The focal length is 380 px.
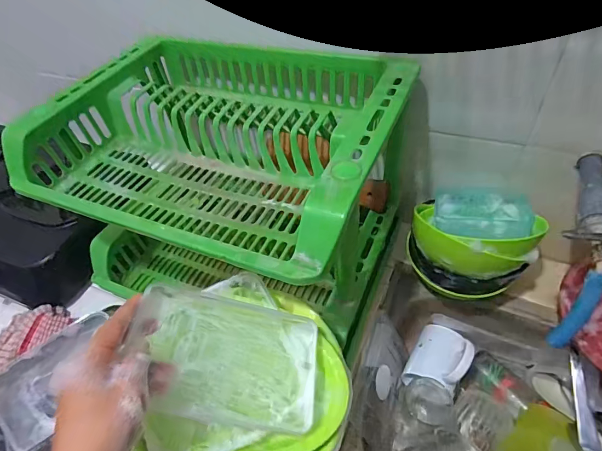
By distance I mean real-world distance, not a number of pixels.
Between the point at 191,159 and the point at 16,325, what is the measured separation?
0.44m

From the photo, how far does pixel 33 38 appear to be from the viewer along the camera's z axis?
1.28 m

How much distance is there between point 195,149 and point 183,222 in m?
0.15

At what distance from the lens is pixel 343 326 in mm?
512

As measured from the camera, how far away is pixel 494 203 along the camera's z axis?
1.977 feet

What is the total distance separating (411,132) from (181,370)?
0.47 meters

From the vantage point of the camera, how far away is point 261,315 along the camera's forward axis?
423 mm

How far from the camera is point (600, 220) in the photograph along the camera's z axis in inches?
17.62

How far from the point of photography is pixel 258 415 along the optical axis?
0.36m

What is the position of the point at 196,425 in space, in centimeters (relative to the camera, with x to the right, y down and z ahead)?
(-9.7, 18.6, 34.8)

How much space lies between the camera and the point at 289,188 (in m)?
0.50

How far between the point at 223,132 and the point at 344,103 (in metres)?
0.20

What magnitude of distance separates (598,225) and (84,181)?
68.7cm

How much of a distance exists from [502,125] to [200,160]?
1.480 feet

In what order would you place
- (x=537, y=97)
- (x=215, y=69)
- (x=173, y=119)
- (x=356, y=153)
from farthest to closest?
(x=215, y=69)
(x=173, y=119)
(x=537, y=97)
(x=356, y=153)

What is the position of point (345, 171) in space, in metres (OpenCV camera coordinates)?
(0.044, -0.054, 0.370)

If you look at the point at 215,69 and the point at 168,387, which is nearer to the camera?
the point at 168,387

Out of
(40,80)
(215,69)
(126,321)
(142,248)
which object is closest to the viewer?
(126,321)

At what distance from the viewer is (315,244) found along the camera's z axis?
348 millimetres

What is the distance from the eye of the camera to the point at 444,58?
53.1 centimetres

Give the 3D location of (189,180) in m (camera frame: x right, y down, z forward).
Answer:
(-0.161, -0.065, 0.540)

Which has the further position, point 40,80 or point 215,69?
point 40,80
